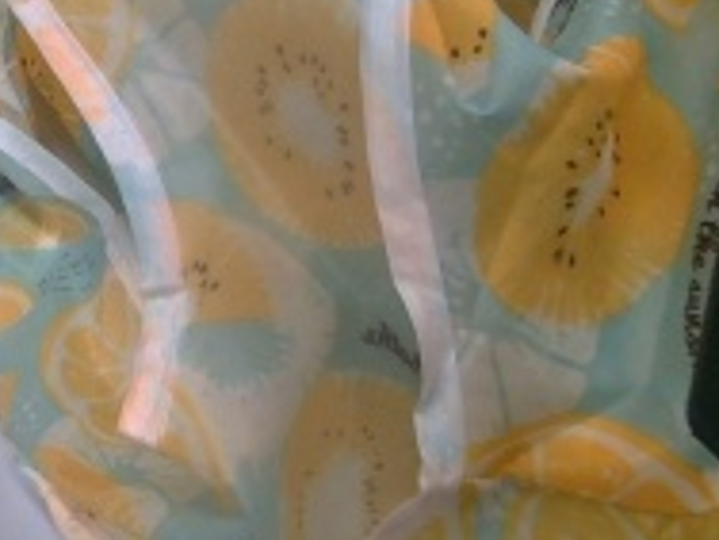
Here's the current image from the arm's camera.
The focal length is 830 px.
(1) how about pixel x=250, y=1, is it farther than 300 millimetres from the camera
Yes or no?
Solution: no
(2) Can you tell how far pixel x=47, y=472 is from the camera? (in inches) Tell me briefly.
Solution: Looking through the camera, pixel x=47, y=472 is about 6.5 inches away.
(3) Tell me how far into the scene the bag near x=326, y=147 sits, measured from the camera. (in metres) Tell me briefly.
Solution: The camera is separated from the bag near x=326, y=147 by 0.143 metres.
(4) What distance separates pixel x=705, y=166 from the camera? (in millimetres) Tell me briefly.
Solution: Looking through the camera, pixel x=705, y=166 is about 149 millimetres away.
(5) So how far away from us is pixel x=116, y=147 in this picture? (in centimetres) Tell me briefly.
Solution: Pixel x=116, y=147 appears at a camera distance of 15.2 centimetres.
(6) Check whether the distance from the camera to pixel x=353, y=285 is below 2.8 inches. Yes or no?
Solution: no
